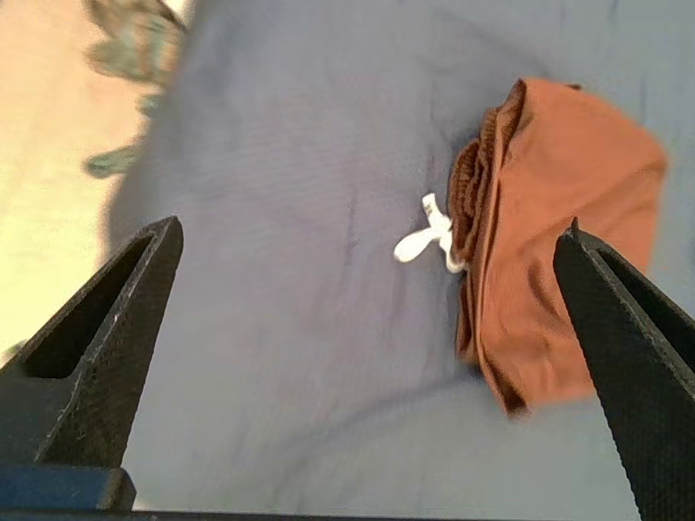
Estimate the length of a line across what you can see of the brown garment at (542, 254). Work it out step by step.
Actual span ≈ 29.4 cm
Edges: (514, 412), (573, 87)
Span in pixels = sqrt((573 - 514)^2 + (412 - 87)^2) = 330 px
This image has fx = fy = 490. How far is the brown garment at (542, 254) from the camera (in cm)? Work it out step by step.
Distance from the camera = focal length * actual span / span in pixels = 490 * 29.4 / 330 = 43.7 cm
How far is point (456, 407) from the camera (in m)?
0.45
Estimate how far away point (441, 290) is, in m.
0.45
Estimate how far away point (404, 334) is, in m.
0.43
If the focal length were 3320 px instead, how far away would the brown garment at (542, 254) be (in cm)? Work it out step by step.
Distance from the camera = focal length * actual span / span in pixels = 3320 * 29.4 / 330 = 295.8 cm
